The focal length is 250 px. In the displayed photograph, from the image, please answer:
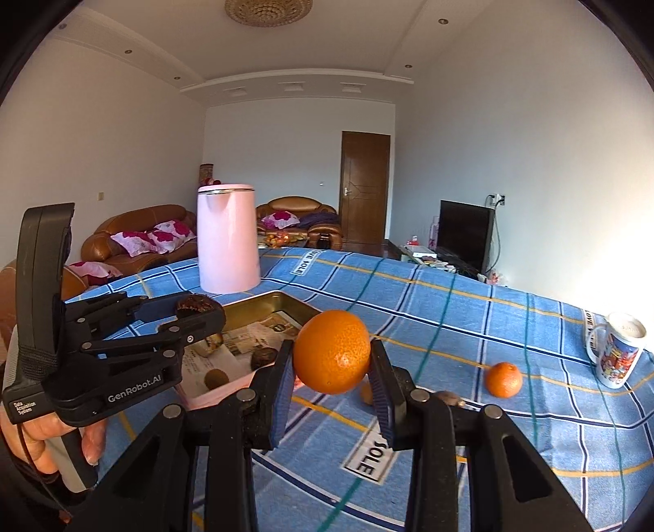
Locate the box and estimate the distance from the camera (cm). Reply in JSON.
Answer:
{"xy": [262, 301], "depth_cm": 37.0}

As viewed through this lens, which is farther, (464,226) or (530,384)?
(464,226)

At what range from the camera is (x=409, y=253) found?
2.25 metres

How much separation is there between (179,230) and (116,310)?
3.01 metres

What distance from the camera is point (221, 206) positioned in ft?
1.38

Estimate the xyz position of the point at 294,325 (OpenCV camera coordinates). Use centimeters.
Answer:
(-5.3, 6.4, 36.9)

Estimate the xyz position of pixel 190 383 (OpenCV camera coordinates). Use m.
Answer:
(-0.156, 0.113, 0.233)

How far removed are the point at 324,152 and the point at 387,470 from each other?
4.53 meters

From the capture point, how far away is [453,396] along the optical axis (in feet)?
0.60

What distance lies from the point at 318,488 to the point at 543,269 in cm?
149.4

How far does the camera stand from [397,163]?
391.7 cm

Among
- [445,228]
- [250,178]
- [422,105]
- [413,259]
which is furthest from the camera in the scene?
[250,178]

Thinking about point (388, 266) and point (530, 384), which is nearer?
point (530, 384)

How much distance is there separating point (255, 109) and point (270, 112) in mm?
302

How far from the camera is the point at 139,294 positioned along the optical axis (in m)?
0.40

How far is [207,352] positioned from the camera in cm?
27.8

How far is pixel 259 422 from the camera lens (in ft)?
0.22

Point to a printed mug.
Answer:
[617,356]

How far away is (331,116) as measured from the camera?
12.316ft
